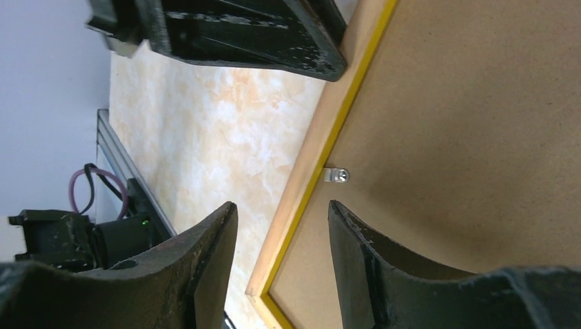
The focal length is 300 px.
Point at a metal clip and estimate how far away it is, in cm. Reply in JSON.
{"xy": [336, 175], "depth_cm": 16.6}
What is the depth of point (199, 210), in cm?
31.3
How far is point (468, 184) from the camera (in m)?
0.119
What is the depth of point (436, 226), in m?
0.129
